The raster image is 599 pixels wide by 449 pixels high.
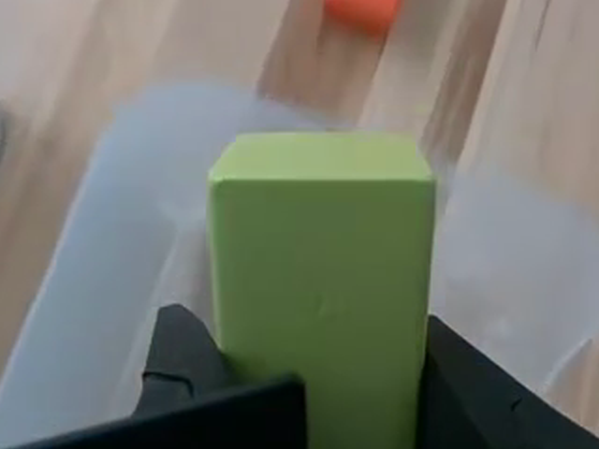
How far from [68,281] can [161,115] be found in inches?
2.92

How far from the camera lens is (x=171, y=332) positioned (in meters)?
0.088

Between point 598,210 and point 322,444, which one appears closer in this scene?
point 322,444

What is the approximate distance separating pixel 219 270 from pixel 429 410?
0.036m

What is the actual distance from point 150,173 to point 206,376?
170mm

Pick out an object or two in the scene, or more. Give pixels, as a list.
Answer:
- clear rectangular plastic tub [513,285]

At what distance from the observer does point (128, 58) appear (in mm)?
251

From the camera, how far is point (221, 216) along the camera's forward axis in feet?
0.253

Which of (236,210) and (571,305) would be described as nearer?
(236,210)

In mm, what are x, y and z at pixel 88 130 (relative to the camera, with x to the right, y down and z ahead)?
(-83, -37, 244)

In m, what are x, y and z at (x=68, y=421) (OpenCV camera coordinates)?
(-0.080, 0.069, 0.212)

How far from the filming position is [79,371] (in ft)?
0.705

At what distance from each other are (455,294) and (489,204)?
38 millimetres

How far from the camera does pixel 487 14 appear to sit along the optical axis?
26.0 centimetres

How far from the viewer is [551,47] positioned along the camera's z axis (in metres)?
0.257

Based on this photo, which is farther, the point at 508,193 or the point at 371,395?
the point at 508,193

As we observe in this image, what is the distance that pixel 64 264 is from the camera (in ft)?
0.728

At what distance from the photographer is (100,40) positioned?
252 mm
